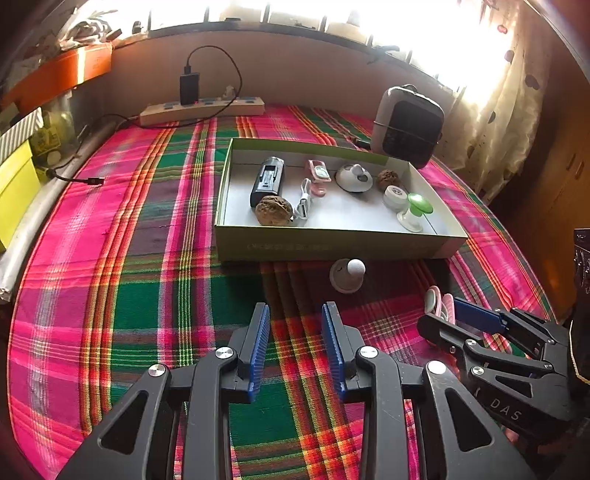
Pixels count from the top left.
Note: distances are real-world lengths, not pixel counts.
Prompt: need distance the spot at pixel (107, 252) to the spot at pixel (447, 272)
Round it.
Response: Around 33 centimeters

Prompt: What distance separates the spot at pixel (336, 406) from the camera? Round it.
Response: Around 11 centimeters

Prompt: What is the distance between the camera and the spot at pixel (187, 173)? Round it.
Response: Around 23 centimeters

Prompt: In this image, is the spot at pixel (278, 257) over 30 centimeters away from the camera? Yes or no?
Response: No

